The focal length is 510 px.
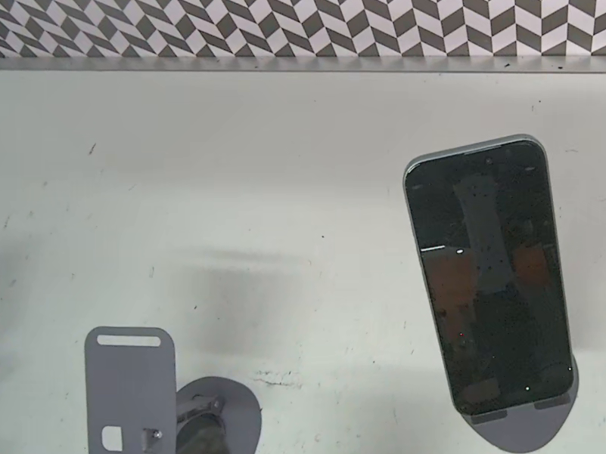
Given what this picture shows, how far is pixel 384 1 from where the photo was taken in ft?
1.481

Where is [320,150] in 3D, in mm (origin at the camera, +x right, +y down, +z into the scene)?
(21, -67, 487)

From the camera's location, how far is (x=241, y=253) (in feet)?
1.529

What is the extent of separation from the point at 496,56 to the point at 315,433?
35.0cm

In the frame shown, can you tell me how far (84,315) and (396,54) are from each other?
34.9 centimetres

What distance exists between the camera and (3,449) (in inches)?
18.43

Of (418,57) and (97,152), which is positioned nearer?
(418,57)

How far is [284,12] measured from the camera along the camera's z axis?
0.508 meters

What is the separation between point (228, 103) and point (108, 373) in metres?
0.288

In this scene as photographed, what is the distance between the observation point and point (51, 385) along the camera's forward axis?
477 mm

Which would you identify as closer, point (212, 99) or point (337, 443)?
point (337, 443)

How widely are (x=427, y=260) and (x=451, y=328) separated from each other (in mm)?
39

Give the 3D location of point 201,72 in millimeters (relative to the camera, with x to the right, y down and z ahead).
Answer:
(-102, -159, 595)

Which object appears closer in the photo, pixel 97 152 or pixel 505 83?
pixel 505 83

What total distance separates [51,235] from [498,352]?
0.436 meters

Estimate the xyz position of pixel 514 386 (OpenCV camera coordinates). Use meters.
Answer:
(0.114, 0.082, 0.265)

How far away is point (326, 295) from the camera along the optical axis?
418mm

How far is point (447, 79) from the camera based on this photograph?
1.548 ft

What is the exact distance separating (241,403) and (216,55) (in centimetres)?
35.5

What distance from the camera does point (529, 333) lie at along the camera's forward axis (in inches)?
9.82

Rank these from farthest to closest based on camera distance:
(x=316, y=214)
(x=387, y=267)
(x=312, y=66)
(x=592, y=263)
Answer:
(x=312, y=66)
(x=316, y=214)
(x=387, y=267)
(x=592, y=263)

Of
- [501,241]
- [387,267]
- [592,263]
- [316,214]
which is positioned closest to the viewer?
[501,241]

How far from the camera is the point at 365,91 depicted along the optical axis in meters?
0.502
